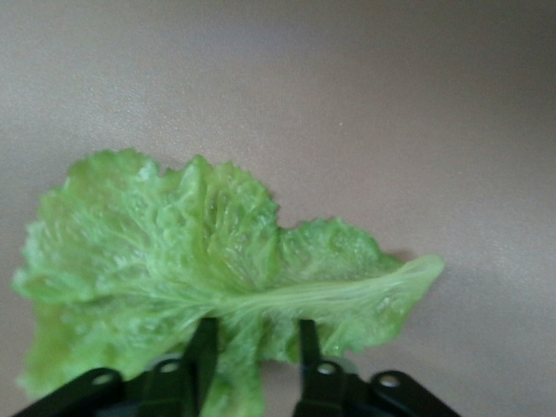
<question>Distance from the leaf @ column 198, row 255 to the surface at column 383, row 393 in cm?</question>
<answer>8.2</answer>
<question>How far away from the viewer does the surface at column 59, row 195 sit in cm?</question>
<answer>14.7</answer>
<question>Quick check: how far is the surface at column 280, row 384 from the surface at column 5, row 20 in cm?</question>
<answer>20.9</answer>
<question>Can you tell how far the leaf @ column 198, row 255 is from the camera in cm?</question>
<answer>14.4</answer>
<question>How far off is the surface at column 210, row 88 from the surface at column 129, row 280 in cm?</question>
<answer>9.1</answer>
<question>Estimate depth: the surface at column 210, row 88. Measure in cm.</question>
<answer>16.5</answer>
